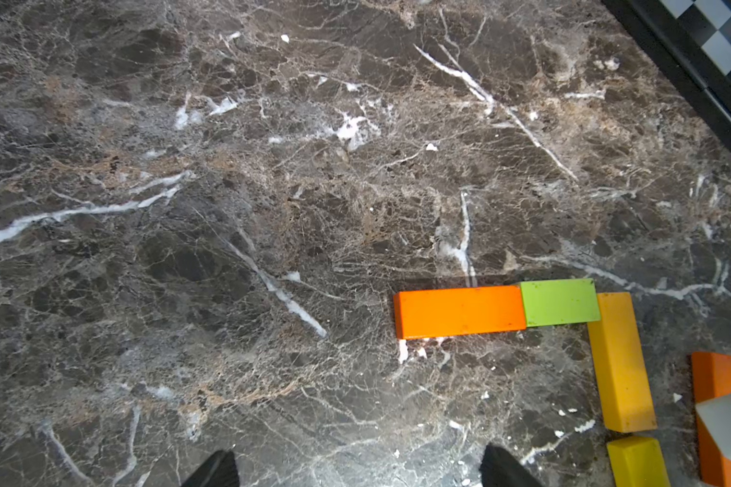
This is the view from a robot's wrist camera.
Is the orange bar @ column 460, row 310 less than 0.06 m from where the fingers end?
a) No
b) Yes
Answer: a
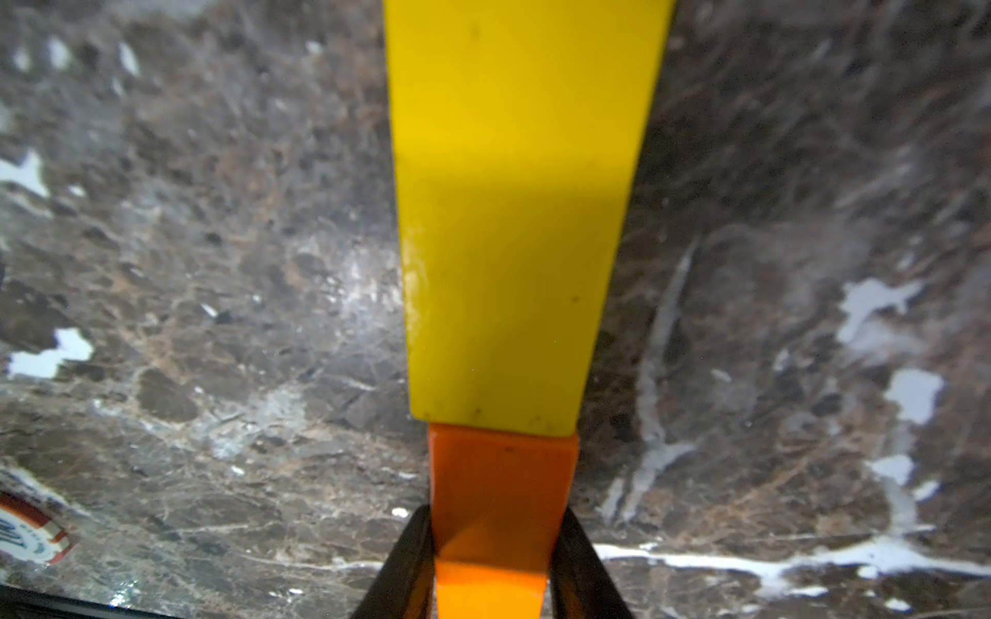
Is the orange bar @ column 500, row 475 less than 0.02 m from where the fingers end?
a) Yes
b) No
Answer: b
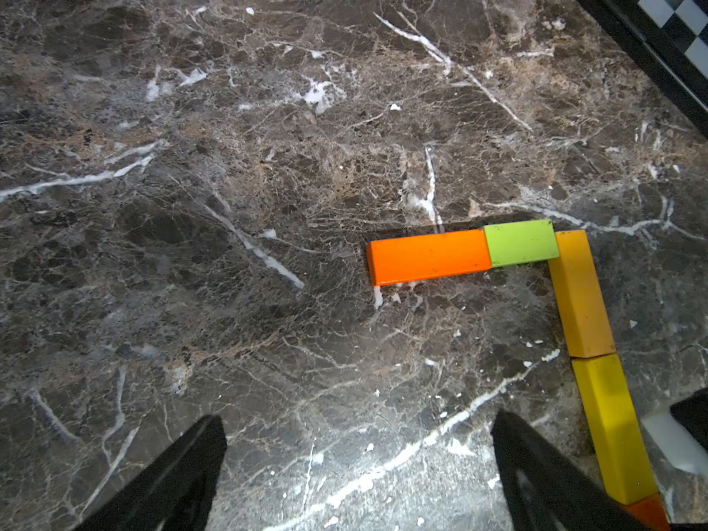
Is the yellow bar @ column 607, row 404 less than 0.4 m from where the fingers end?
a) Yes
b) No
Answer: a
